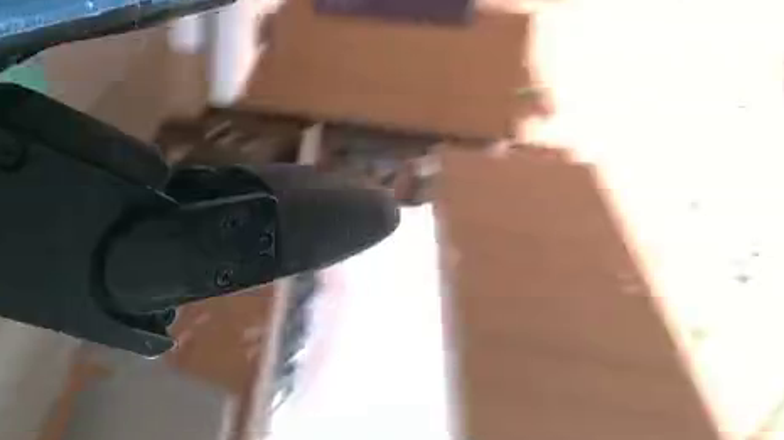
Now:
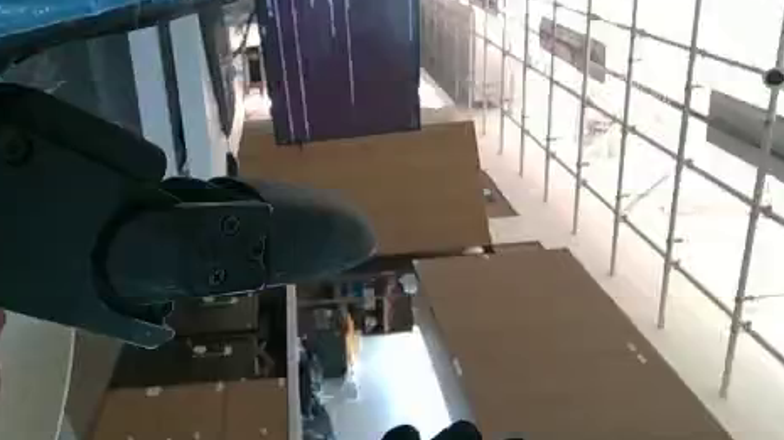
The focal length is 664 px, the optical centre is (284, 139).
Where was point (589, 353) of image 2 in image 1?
[583, 273]
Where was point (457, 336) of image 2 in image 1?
[459, 228]
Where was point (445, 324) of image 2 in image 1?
[451, 215]
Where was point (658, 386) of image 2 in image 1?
[641, 319]
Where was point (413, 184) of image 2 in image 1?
[455, 68]
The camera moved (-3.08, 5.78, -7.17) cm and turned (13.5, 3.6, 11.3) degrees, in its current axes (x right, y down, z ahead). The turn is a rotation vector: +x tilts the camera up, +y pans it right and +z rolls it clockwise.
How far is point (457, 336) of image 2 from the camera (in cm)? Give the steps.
Match in image 1: (459, 228)
Lens distortion: small
Corrected for the turn = (459, 228) rotated by (-13.5, -3.6, -11.3) degrees = (454, 357)
Parallax in y = 357 − 336 = 21 px
Pixels from centre = 357 − 139 = 218 px
Depth = (focal length × move down − pixels from centre × move ahead) ÷ parallax = (664 × 5.78 − 218 × (-7.17)) ÷ 21 = (3837.92 − (-1563.06)) ÷ 21 = 5400.98 ÷ 21 = 257.2 cm
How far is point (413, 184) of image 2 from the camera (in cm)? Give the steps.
Match in image 1: (455, 68)
Lens distortion: small
Corrected for the turn = (455, 68) rotated by (-13.5, -3.6, -11.3) degrees = (409, 196)
Parallax in y = 196 − 184 = 12 px
Pixels from centre = 196 − 139 = 57 px
Depth = (focal length × move down − pixels from centre × move ahead) ÷ parallax = (664 × 5.78 − 57 × (-7.17)) ÷ 12 = (3837.92 − (-408.69)) ÷ 12 = 4246.61 ÷ 12 = 353.9 cm
